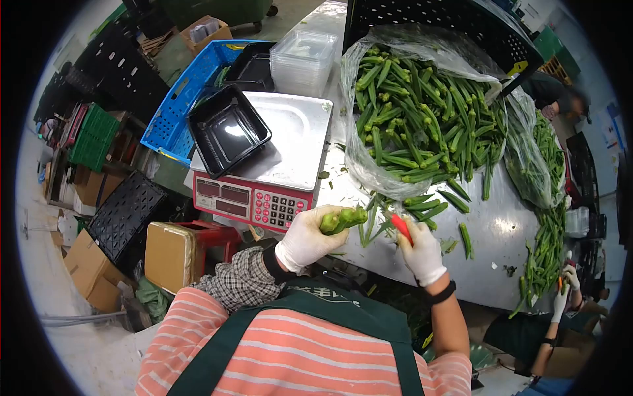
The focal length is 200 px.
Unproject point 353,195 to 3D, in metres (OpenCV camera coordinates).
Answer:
(0.071, -0.009, 0.489)

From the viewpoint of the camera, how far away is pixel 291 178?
0.386 meters

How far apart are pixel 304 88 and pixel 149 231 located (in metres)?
0.970

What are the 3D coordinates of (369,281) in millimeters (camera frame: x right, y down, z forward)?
(277, 502, 1142)

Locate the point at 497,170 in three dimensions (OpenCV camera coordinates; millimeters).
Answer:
(629, -105, 523)

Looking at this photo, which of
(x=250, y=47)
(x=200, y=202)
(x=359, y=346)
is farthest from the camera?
(x=250, y=47)

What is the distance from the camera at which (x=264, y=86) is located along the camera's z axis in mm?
485

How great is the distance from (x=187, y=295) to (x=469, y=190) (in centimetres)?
72.5

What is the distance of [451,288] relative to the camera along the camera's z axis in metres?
0.298

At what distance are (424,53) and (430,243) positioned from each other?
48.6 cm

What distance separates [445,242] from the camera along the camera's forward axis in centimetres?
47.7

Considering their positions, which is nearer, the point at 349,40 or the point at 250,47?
the point at 250,47

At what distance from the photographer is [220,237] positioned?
1.018 m

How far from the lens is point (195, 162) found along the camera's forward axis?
385 millimetres

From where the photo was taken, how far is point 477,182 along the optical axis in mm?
505

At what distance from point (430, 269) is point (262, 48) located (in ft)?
2.626

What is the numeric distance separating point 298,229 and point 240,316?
0.456 ft

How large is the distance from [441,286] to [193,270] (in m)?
0.954

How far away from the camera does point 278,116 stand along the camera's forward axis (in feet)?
1.328

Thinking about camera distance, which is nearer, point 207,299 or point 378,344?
point 378,344

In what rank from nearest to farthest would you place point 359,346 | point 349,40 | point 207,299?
point 359,346 < point 207,299 < point 349,40

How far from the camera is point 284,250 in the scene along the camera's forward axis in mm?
272

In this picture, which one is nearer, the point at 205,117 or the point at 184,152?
the point at 205,117
